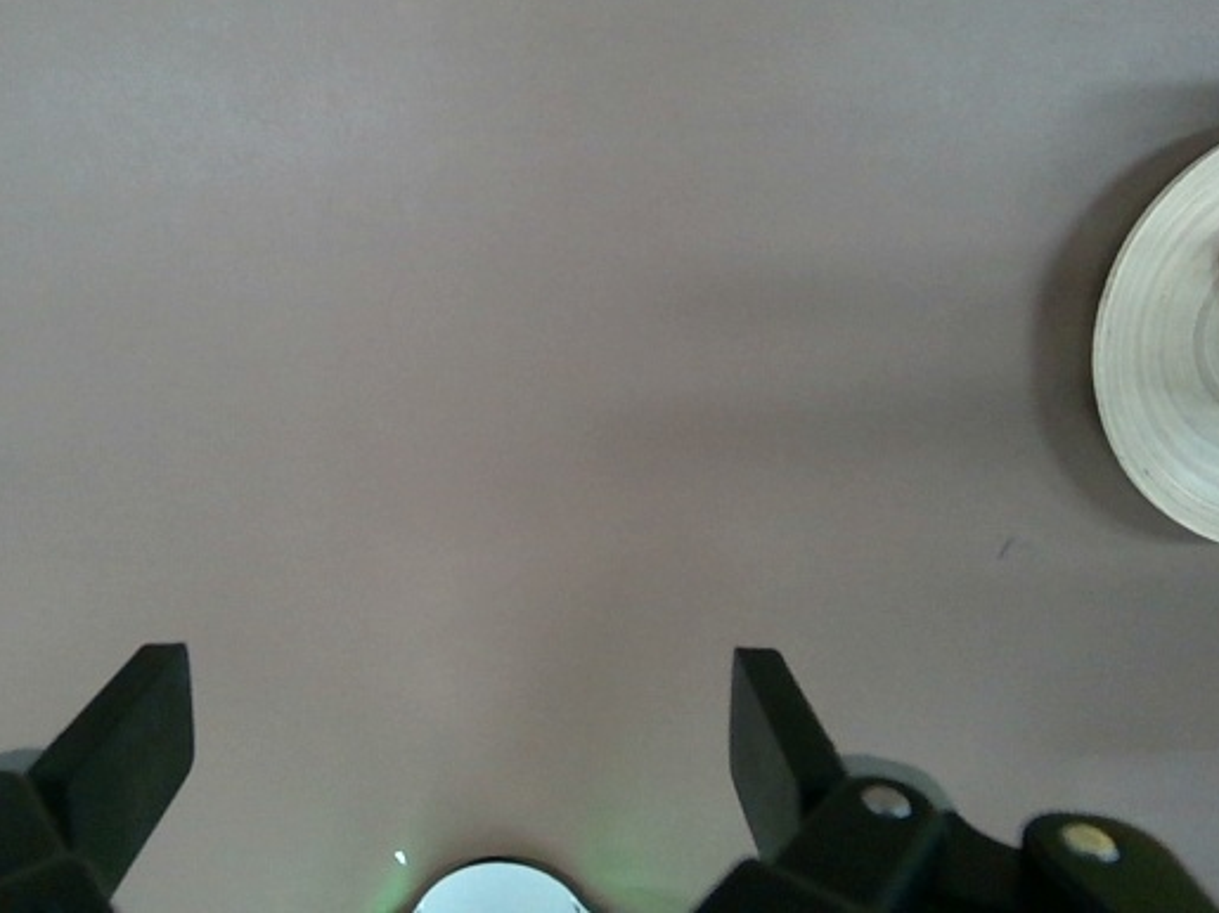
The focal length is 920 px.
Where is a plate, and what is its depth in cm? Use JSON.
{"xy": [1175, 360], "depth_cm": 61.9}
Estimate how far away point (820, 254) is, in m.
0.626
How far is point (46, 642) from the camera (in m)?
0.684
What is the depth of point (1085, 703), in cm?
68.8
